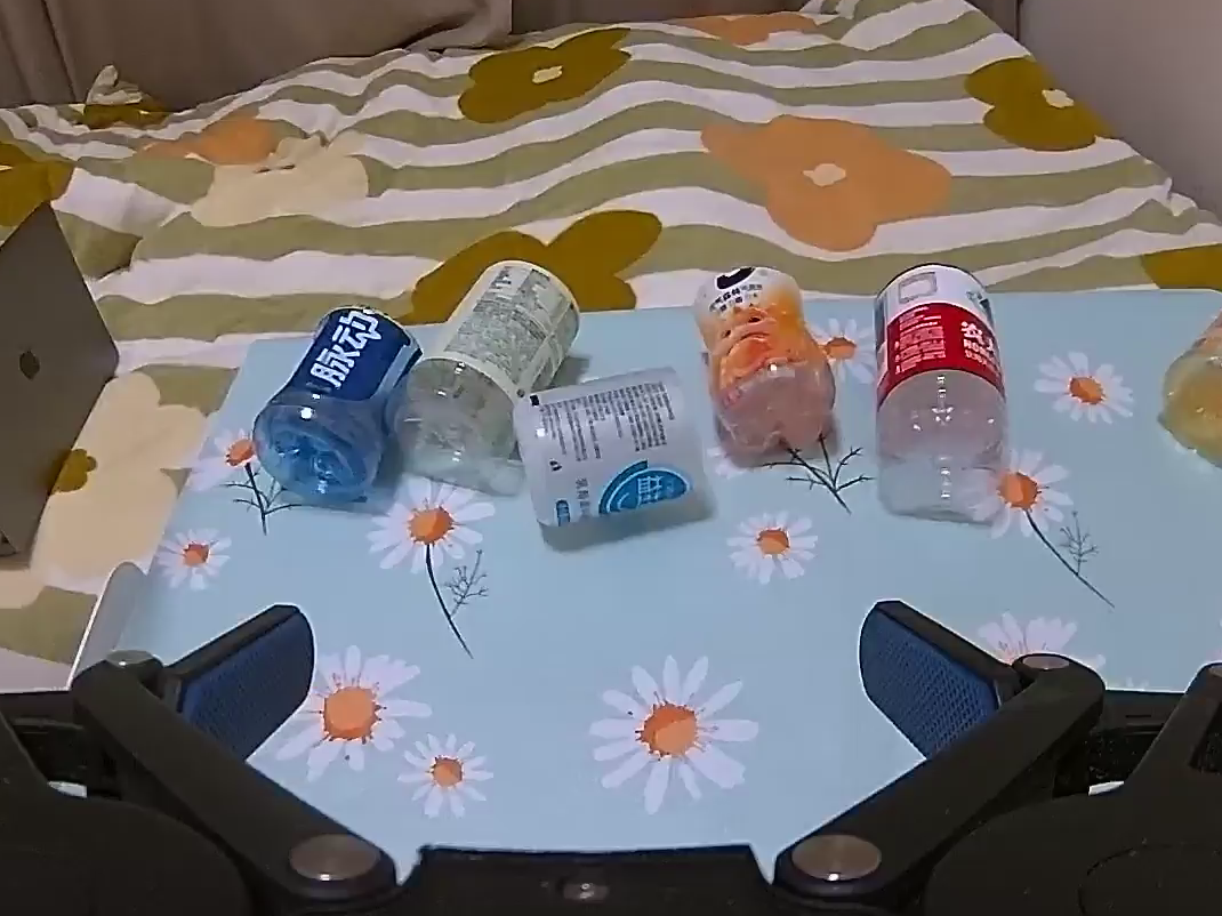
Input: Which direction, left or right, would the white-label cup @ (616,459) need to go to end up on the other side of the blue cup @ (336,408) as seen by the camera?
[A] left [B] right
Output: [A] left
Input: Would a robot be mistaken if it reported that the cream-label cup @ (490,368) appears left of the red-label cup @ (941,391) in the camera image?
[A] no [B] yes
Output: [A] no
Input: If the white-label cup @ (616,459) and the blue cup @ (336,408) swapped places, which one would move rightward in the picture, the blue cup @ (336,408) or the white-label cup @ (616,459)?
[A] the white-label cup [B] the blue cup
Output: [B] the blue cup
Input: If the red-label cup @ (941,391) were shoved sideways into the cream-label cup @ (490,368), which side of the red-label cup @ (941,391) would take the hit, left or right, as the camera sees it?
[A] right [B] left
Output: [B] left
